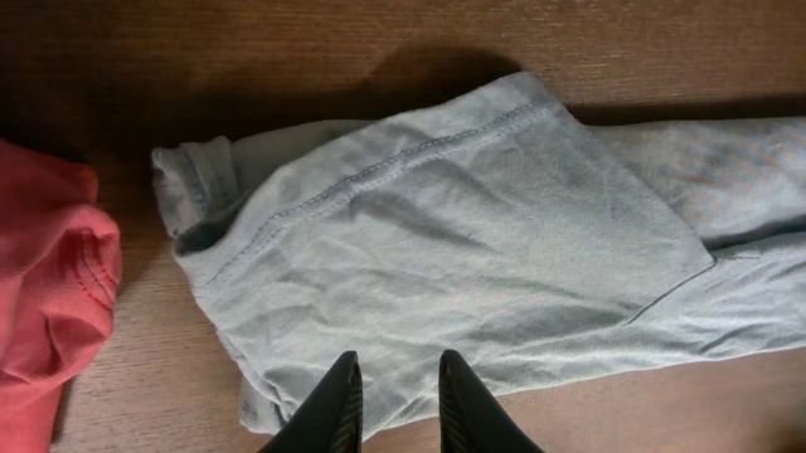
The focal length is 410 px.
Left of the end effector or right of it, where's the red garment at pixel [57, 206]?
Left.
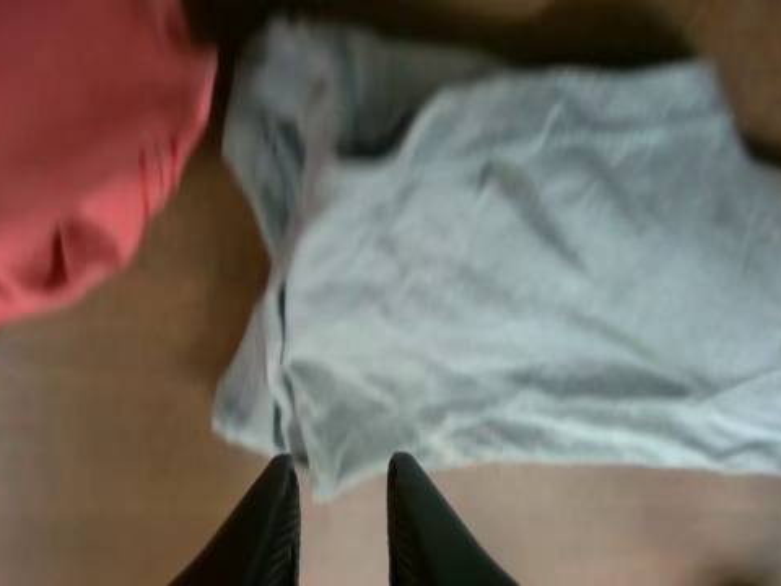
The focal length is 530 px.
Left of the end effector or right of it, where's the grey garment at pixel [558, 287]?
Right.
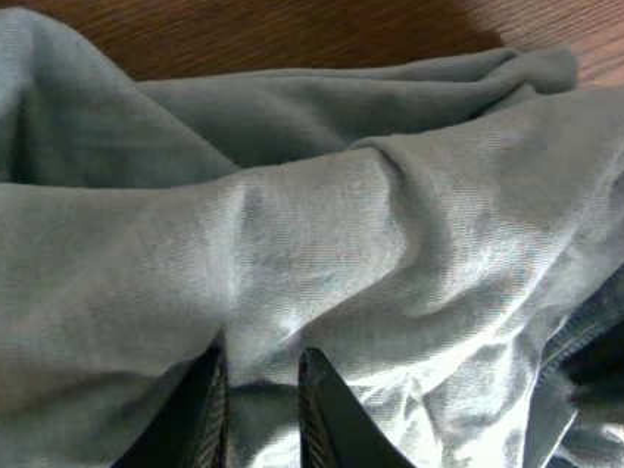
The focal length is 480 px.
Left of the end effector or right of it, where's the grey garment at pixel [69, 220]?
Left.
